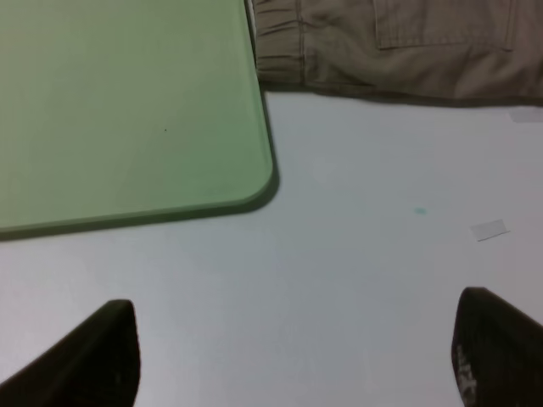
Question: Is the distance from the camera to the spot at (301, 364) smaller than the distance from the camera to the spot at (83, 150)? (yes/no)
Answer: yes

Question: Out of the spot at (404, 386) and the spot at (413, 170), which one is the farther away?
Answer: the spot at (413, 170)

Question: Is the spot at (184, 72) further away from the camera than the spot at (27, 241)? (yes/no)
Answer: yes

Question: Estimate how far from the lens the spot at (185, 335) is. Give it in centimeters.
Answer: 34.6cm

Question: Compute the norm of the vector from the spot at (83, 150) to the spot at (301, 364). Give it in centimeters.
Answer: 24.3cm

